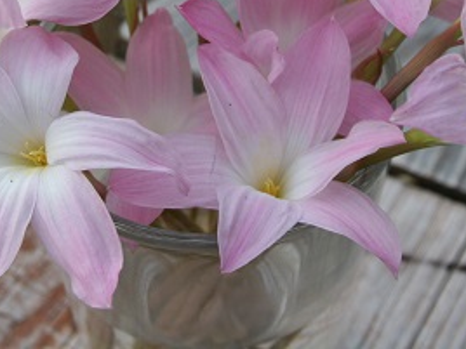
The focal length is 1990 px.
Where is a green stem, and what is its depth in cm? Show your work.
Pixel: (423, 61)
Edges: (385, 96), (461, 25)
Size in the image = sqrt((461 - 385)**2 + (96 - 25)**2) = 104 px
True size ~ 2.7 cm
Distance from the camera = focal length * true size / size in the image = 1990 * 2.7 / 104 = 51.7 cm
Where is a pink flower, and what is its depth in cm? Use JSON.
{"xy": [9, 171], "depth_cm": 46.2}
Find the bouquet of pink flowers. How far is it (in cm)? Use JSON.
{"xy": [252, 18], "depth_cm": 49.9}
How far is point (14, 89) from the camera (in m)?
0.464
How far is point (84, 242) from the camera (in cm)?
44.3
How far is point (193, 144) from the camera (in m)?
0.474
